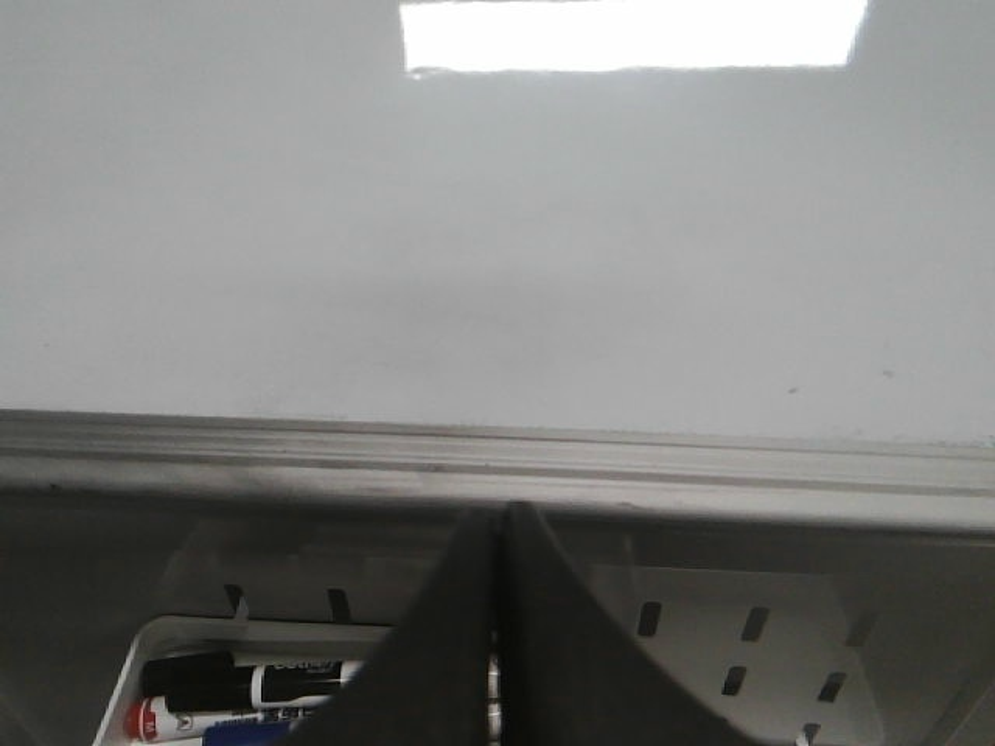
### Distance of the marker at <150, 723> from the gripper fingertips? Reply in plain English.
That's about 23.0 cm.

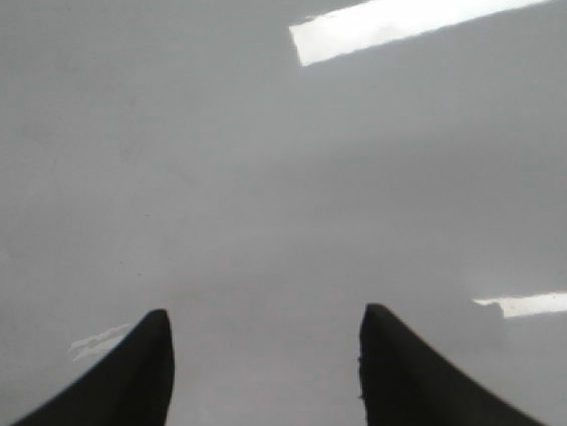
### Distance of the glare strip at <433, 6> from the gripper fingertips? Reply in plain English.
That's about 21.2 cm.

